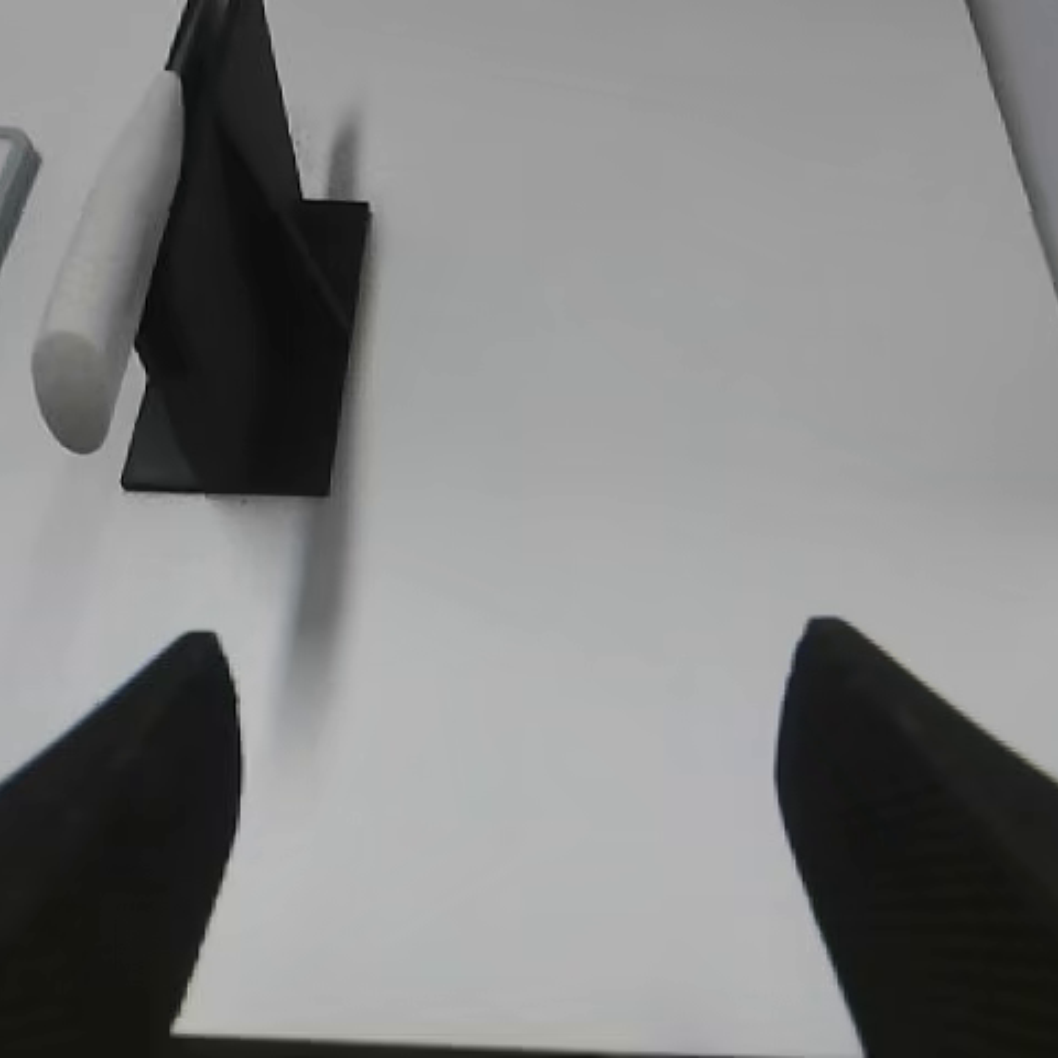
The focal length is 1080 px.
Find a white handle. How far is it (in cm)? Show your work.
Position in the image: (115, 245)
Edges: (68, 246), (153, 270)
Size in the image = √((153 - 68)² + (270 - 246)²) = 88 px
Actual size ≈ 2.3 cm
Depth = focal length · actual size / size in the image = 1080 · 2.3 / 88 = 28.2 cm
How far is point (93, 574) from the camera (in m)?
0.403
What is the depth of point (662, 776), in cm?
37.0
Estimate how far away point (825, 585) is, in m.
0.410
